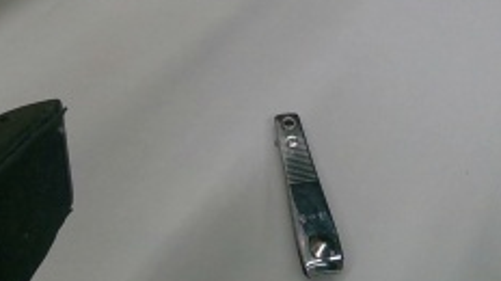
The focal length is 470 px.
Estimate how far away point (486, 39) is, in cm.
19.7
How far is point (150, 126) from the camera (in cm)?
16.8
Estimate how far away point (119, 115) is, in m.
0.170
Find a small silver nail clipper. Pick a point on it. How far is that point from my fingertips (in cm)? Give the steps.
Where the fingertips would meet: pixel (282, 115), depth ~ 11.2 cm
Small silver nail clipper: pixel (305, 189), depth ~ 14.7 cm
Forward = object depth - fingertip depth = 14.7 - 11.2 = 3.5 cm
Right of the fingertips ~ 1.1 cm
Down from the fingertips ~ 2.5 cm
Total distance = sqrt(forward**2 + right**2 + down**2) = sqrt(3.5**2 + 1.1**2 + 2.5**2) = 4.4 cm
